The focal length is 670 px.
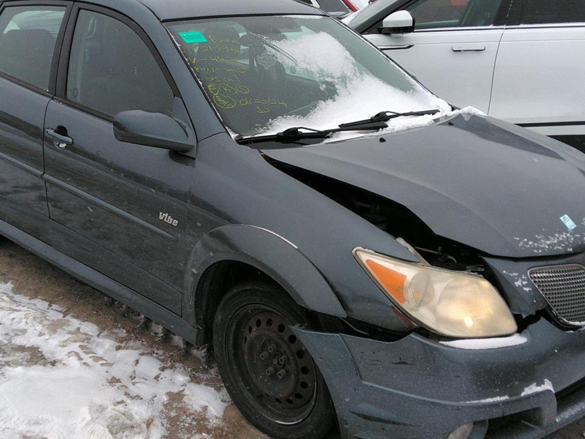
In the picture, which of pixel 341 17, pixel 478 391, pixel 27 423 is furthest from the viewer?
pixel 341 17

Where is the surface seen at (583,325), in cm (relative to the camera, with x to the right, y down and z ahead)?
(107, 39, 252)

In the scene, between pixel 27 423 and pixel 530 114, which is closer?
pixel 27 423

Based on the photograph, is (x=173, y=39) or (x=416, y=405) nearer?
(x=416, y=405)

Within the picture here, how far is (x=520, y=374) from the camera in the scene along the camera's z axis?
2.33 meters

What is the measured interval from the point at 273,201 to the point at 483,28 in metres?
4.15

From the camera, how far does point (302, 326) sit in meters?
2.47

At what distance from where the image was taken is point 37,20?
3.77 metres

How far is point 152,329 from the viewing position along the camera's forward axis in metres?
3.64

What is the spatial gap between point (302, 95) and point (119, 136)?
91 centimetres

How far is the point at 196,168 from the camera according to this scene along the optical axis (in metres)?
2.83

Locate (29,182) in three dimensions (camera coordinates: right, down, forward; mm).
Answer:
(-1471, -207, 3706)

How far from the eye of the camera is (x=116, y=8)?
3.32 metres

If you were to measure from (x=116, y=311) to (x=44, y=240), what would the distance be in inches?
22.6

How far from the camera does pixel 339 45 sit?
3.75m

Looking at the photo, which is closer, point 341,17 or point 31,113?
point 31,113

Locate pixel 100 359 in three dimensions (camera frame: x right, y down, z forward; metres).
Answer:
(-0.95, 0.69, 3.30)

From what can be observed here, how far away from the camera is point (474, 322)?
2.34m

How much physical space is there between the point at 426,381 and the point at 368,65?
2.00 m

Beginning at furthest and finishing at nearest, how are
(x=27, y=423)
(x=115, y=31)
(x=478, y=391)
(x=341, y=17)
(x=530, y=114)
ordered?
1. (x=341, y=17)
2. (x=530, y=114)
3. (x=115, y=31)
4. (x=27, y=423)
5. (x=478, y=391)

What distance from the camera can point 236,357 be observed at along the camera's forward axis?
2.83 metres

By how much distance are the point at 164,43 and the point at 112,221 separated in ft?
2.88

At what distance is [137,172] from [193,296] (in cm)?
63
